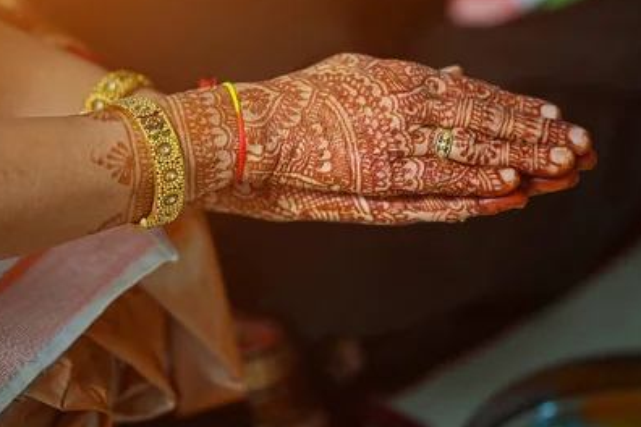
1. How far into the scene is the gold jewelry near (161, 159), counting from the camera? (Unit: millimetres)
650 mm
